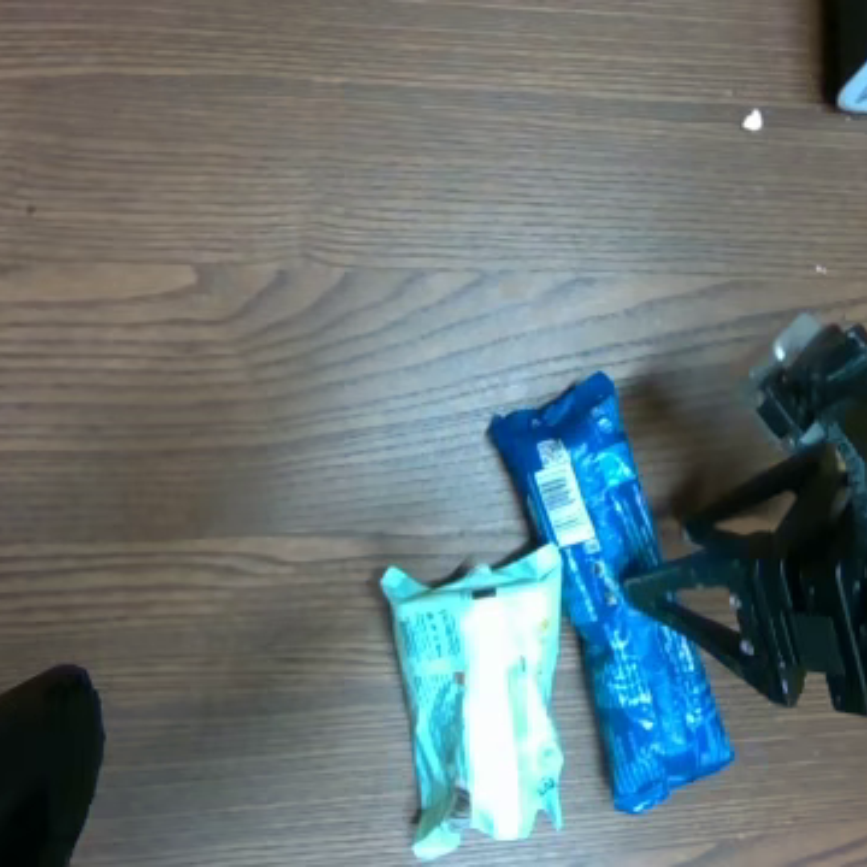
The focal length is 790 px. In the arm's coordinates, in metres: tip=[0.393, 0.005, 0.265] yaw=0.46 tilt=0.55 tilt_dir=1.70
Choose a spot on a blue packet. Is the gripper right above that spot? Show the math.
Blue packet: at (564, 449)
Spot straight below the gripper: (381, 545)
Gap right in the picture ≈ 0.079 m
Gap up in the picture ≈ 0.045 m
Picture right, in the arm's axes = (cos(yaw), sin(yaw)) = (cos(0.46), sin(0.46)) = (0.896, 0.444)
Picture up, in the arm's axes = (-sin(yaw), cos(yaw)) = (-0.444, 0.896)
Move = gap right × picture right + gap up × picture up = 0.079 × (0.896, 0.444) + 0.045 × (-0.444, 0.896) = (0.051, 0.075) m
Goal = tip + move = (0.393, 0.005) + (0.051, 0.075) = (0.444, 0.080) m
Distance to move = √(0.051² + 0.075²) = 0.091 m
Lined up (within 0.02 m)? 0.091 ≥ 0.02, so no
